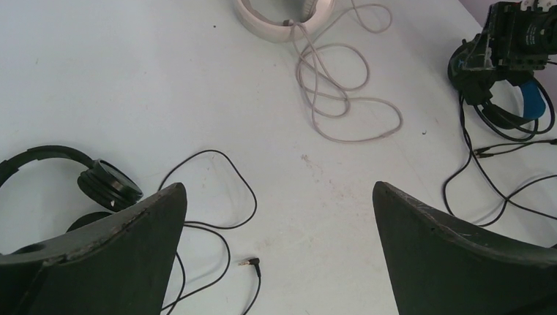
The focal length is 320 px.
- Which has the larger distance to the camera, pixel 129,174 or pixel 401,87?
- Pixel 401,87.
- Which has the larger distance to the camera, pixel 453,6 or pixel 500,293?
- Pixel 453,6.
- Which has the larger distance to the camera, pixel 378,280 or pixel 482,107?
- Pixel 482,107.
